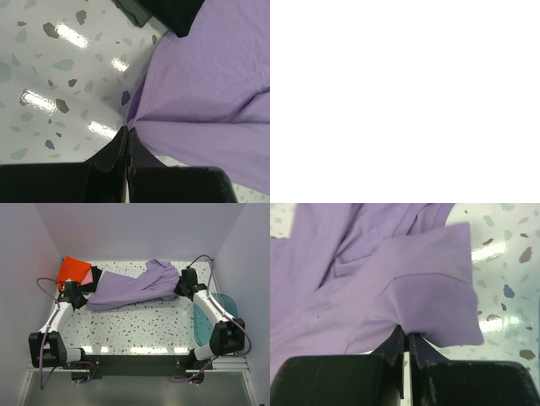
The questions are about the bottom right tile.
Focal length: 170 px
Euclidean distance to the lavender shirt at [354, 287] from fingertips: 16.4 centimeters.
